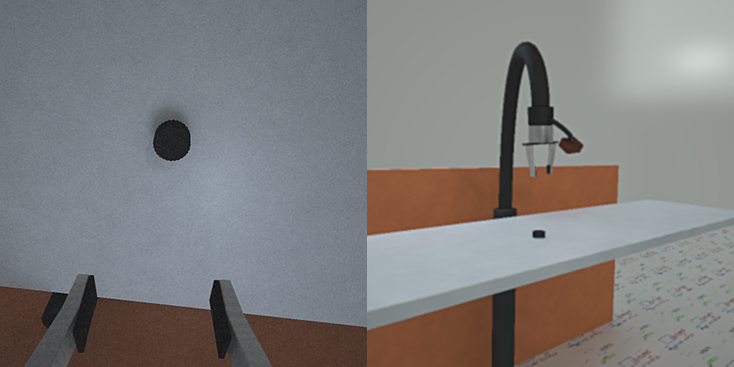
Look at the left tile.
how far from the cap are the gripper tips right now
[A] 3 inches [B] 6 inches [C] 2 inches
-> B
